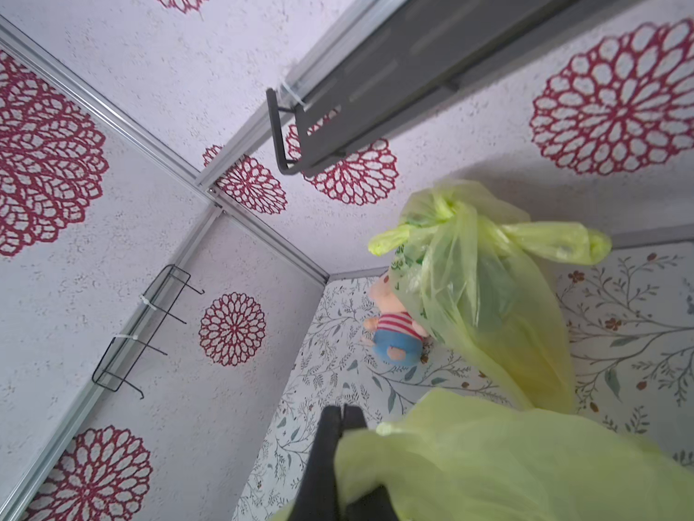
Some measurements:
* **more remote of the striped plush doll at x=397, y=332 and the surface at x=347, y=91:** The striped plush doll at x=397, y=332.
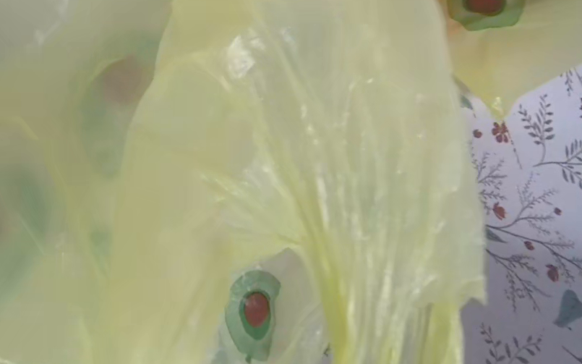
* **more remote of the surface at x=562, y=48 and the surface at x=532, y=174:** The surface at x=532, y=174.
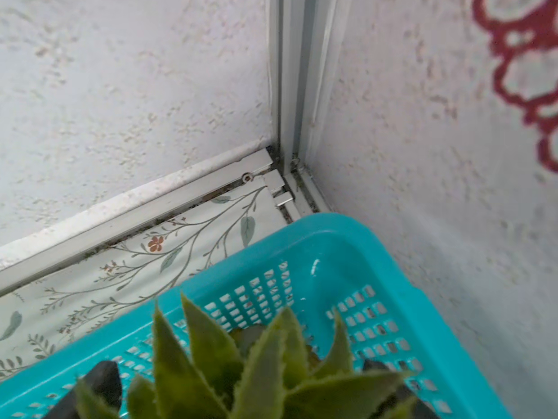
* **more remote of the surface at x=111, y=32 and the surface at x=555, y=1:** The surface at x=111, y=32.
